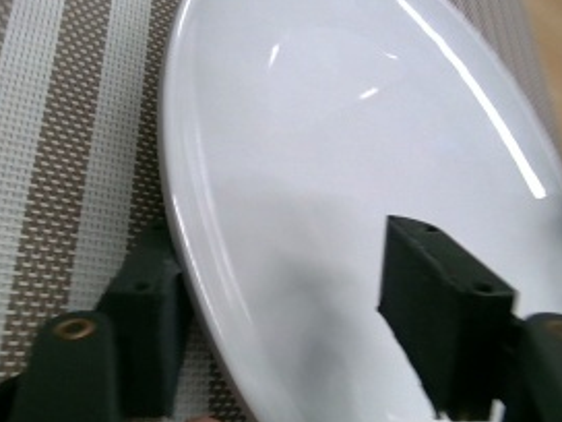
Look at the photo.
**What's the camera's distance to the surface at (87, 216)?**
It's about 0.100 m away.

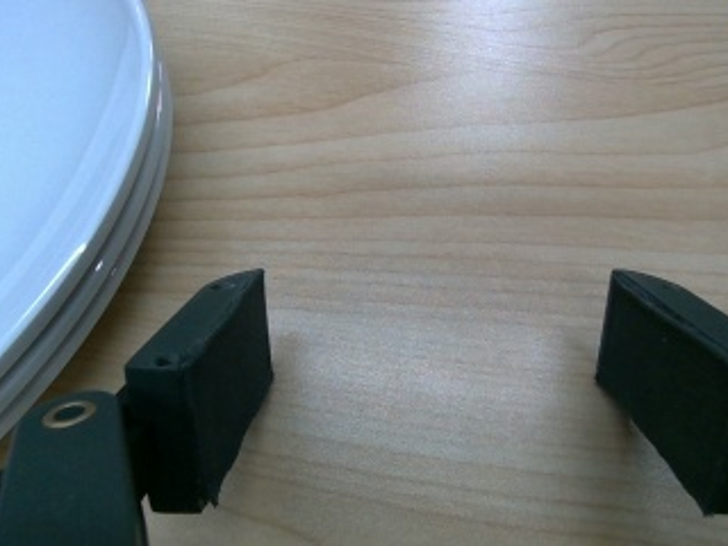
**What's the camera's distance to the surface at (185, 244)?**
It's about 0.126 m away.

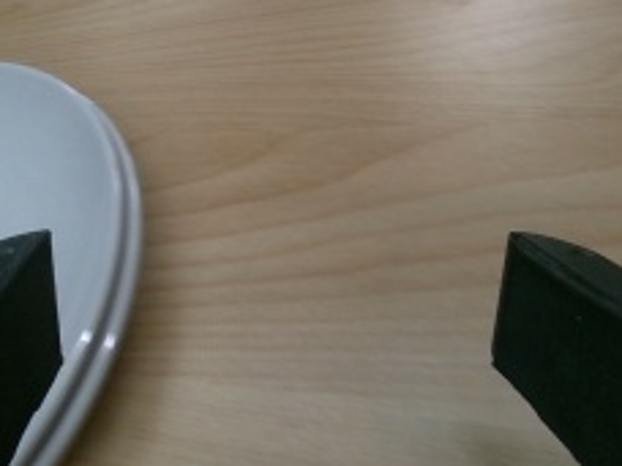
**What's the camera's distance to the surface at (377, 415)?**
It's about 0.139 m away.

